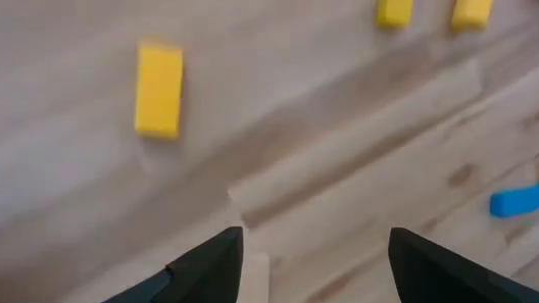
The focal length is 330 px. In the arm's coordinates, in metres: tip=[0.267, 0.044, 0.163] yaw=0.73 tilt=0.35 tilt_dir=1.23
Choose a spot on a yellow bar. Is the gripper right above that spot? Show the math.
Yellow bar: at (159, 89)
Going straight down, the gripper lands at: (239, 173)
Gap right in the image ≈ -0.057 m
Gap up in the image ≈ 0.066 m
Image right, in the arm's axes = (cos(yaw), sin(yaw)) = (cos(0.73), sin(0.73)) = (0.745, 0.667)
Image up, in the arm's axes = (-sin(yaw), cos(yaw)) = (-0.667, 0.745)
Move = gap right × image right + gap up × image up = -0.057 × (0.745, 0.667) + 0.066 × (-0.667, 0.745) = (-0.086, 0.011) m
New position = tip + move = (0.267, 0.044) + (-0.086, 0.011) = (0.181, 0.055) m
Distance to move = √((-0.086)² + 0.011²) = 0.087 m
Lined up (within 0.02 m)? 0.087 ≥ 0.02, so no
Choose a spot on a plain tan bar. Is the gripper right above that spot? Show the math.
Plain tan bar: at (257, 288)
Going straight down, the gripper lands at: (239, 173)
Gap right in the image ≈ 0.014 m
Gap up in the image ≈ -0.108 m
Image right, in the arm's axes = (cos(yaw), sin(yaw)) = (cos(0.73), sin(0.73)) = (0.745, 0.667)
Image up, in the arm's axes = (-sin(yaw), cos(yaw)) = (-0.667, 0.745)
Move = gap right × image right + gap up × image up = 0.014 × (0.745, 0.667) + (-0.108) × (-0.667, 0.745) = (0.082, -0.071) m
New position = tip + move = (0.267, 0.044) + (0.082, -0.071) = (0.349, -0.027) m
Distance to move = √(0.082² + (-0.071)²) = 0.108 m
Lined up (within 0.02 m)? 0.108 ≥ 0.02, so no
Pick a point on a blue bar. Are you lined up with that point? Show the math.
Blue bar: at (522, 200)
Going straight down, the gripper lands at: (239, 173)
Gap right in the image ≈ 0.315 m
Gap up in the image ≈ -0.043 m
Image right, in the arm's axes = (cos(yaw), sin(yaw)) = (cos(0.73), sin(0.73)) = (0.745, 0.667)
Image up, in the arm's axes = (-sin(yaw), cos(yaw)) = (-0.667, 0.745)
Move = gap right × image right + gap up × image up = 0.315 × (0.745, 0.667) + (-0.043) × (-0.667, 0.745) = (0.263, 0.178) m
New position = tip + move = (0.267, 0.044) + (0.263, 0.178) = (0.530, 0.222) m
Distance to move = √(0.263² + 0.178²) = 0.318 m
Lined up (within 0.02 m)? 0.318 ≥ 0.02, so no
